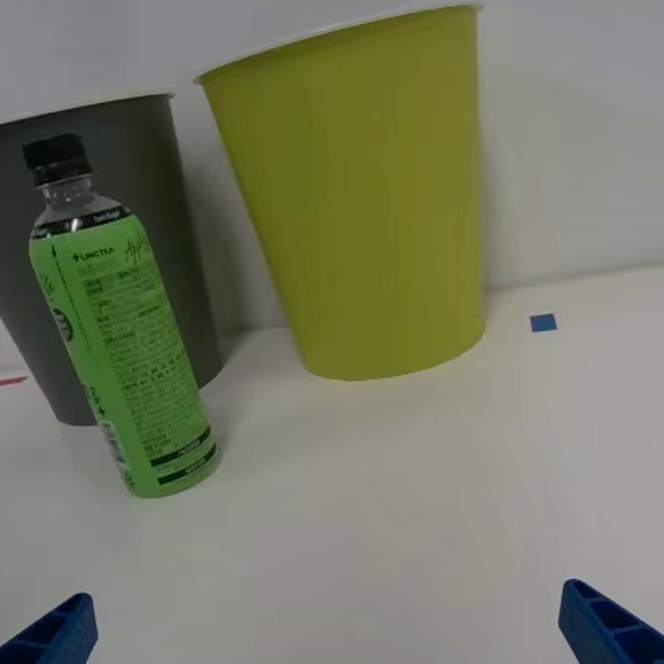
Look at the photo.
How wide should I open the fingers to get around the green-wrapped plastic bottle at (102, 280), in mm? 61mm
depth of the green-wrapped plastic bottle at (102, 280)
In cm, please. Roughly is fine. 33cm
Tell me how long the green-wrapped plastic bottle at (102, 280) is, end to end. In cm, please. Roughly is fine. 20cm
